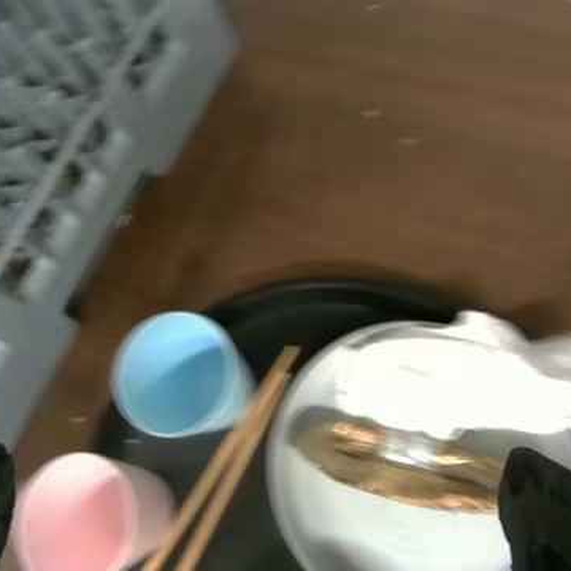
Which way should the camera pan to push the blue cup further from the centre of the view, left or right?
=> Right.
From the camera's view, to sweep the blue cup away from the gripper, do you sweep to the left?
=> Yes.
